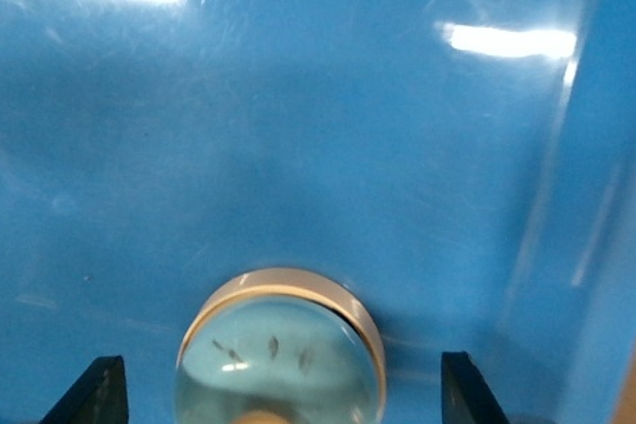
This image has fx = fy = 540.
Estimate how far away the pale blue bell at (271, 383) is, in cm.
15.2
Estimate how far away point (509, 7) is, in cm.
14.8
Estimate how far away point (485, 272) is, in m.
0.16
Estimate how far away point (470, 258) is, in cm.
16.1
